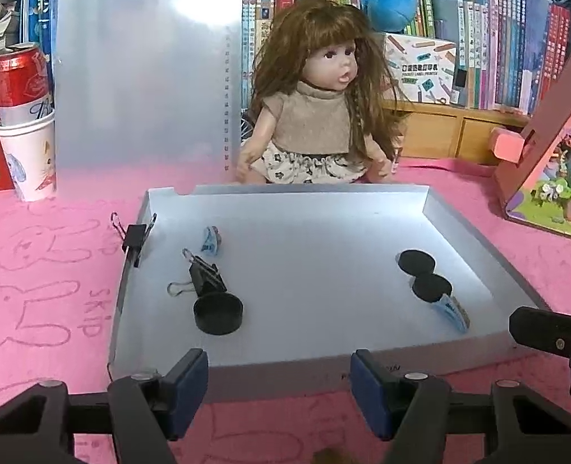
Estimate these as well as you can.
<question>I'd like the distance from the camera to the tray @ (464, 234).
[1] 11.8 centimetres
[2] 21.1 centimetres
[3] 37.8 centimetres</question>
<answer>[3] 37.8 centimetres</answer>
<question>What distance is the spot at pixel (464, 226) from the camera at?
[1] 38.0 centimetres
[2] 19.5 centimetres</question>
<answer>[1] 38.0 centimetres</answer>
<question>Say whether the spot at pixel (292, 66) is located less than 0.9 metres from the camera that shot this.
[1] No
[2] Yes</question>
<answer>[2] Yes</answer>
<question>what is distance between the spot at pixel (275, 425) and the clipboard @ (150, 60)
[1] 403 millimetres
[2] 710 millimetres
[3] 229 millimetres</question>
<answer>[1] 403 millimetres</answer>
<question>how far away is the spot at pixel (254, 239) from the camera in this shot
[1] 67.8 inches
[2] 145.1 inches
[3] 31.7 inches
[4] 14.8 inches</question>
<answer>[4] 14.8 inches</answer>
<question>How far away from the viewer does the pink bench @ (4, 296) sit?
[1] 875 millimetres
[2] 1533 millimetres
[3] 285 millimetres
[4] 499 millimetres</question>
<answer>[3] 285 millimetres</answer>
